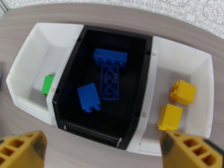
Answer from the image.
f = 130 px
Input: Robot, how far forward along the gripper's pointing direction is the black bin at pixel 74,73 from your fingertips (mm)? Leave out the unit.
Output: 128
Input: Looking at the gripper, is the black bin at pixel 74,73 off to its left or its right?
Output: left
